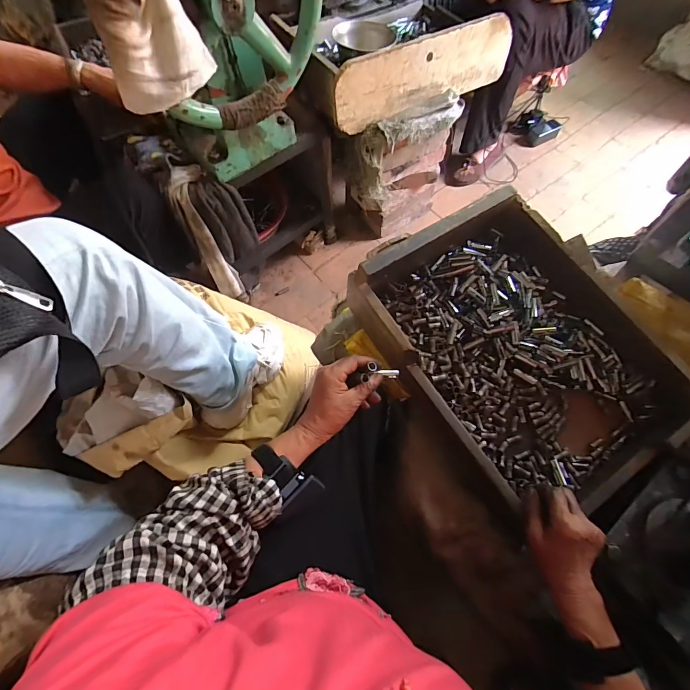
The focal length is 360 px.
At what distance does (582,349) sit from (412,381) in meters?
0.276

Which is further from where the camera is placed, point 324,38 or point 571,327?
point 324,38

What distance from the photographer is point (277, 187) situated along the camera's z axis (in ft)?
3.737

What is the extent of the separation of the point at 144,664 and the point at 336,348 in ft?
1.570

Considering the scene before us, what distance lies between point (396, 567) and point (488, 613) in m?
0.363

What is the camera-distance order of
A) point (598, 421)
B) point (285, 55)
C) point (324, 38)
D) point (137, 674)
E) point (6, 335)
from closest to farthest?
point (137, 674) → point (6, 335) → point (598, 421) → point (285, 55) → point (324, 38)

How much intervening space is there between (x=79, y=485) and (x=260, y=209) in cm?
86.0

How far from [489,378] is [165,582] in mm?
481

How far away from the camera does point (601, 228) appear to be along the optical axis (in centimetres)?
123.9

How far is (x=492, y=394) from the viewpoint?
0.558m

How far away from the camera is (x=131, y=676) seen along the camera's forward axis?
200 millimetres

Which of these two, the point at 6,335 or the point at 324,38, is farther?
the point at 324,38

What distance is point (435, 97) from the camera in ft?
2.953

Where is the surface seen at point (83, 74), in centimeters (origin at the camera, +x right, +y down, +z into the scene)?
(-52.4, -54.2, 75.4)

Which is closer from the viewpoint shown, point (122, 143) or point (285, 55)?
point (285, 55)

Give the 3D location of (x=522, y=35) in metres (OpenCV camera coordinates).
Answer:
(0.506, -0.882, 1.028)

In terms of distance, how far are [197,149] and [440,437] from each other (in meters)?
0.758

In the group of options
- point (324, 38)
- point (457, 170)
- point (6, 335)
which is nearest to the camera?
point (6, 335)

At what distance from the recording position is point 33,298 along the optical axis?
323mm

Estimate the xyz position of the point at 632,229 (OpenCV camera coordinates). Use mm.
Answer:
(905, -362, 1114)

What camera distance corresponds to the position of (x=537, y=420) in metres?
0.552

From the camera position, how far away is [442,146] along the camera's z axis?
1.019 m

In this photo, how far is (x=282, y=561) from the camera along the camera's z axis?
45.8 centimetres
